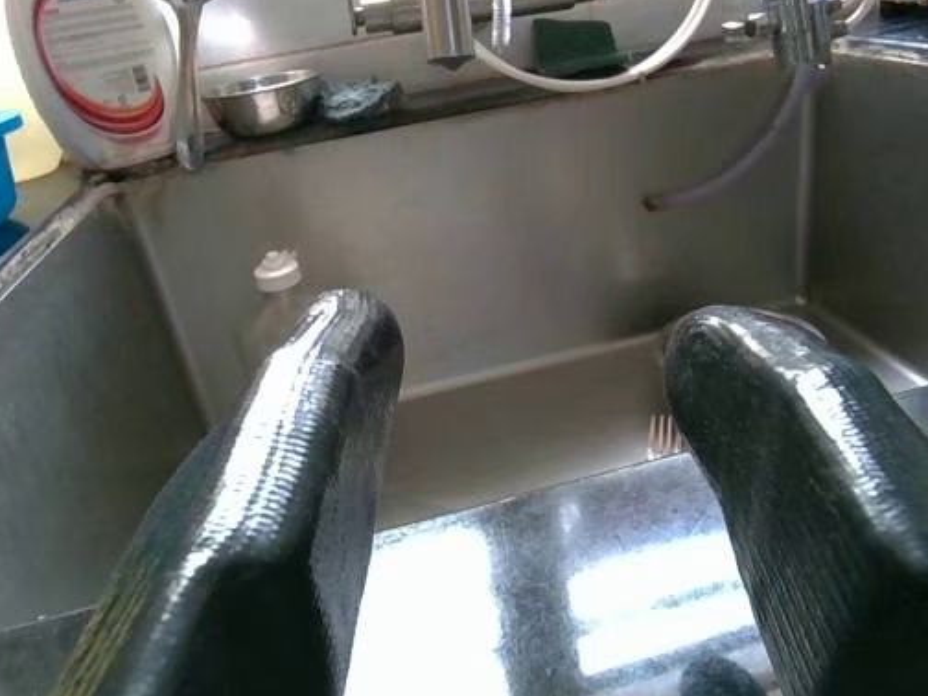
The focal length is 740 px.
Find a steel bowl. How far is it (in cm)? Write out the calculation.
Location: (275, 102)
Endpoints: (211, 116), (320, 94)
Size in the image = √((320 - 211)² + (116 - 94)²) = 111 px
Physical size ≈ 7.6 cm
Depth = focal length × physical size / size in the image = 740 × 7.6 / 111 = 50.7 cm
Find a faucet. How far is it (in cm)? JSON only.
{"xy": [800, 26], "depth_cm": 43.3}
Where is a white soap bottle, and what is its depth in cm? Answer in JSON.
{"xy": [87, 26], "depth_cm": 46.1}
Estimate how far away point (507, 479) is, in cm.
50.3
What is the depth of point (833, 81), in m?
0.546
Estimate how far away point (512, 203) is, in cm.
56.6
